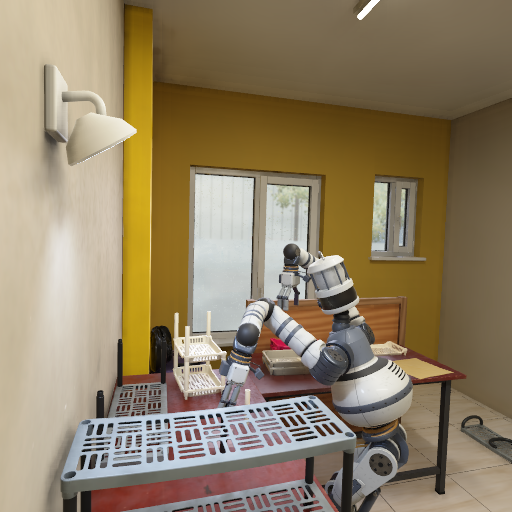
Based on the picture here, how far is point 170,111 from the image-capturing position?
294.9 centimetres

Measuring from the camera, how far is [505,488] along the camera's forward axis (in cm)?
216.0

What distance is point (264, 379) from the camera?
188.3 cm

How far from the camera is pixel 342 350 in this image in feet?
4.18

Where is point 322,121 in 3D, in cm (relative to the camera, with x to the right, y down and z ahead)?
(58.8, -119.0, 329.3)

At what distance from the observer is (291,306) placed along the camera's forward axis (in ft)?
7.73

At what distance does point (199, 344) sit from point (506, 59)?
2605 mm

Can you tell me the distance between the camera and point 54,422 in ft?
2.11

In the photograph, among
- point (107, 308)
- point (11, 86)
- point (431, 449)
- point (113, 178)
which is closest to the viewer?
point (11, 86)

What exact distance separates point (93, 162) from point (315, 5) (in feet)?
5.03

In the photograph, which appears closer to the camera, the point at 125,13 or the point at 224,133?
the point at 125,13

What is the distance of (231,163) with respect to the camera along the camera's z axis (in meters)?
3.10

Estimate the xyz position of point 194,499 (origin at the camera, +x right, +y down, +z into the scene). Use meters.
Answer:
(-0.144, 0.569, 0.870)

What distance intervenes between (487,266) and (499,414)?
1.23 m

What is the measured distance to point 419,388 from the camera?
3566mm

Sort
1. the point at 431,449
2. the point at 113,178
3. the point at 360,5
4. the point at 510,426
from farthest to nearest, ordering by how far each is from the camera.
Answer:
the point at 510,426 > the point at 431,449 > the point at 360,5 > the point at 113,178

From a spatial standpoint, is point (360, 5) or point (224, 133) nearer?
point (360, 5)

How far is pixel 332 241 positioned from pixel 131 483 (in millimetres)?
2957

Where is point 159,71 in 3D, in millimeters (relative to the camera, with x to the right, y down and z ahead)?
(-706, -1350, 2724)

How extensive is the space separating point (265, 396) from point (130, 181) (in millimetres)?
1293

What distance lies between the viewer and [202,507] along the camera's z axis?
0.93 metres

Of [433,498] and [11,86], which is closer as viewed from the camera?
[11,86]

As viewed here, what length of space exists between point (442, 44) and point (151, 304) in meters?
2.69
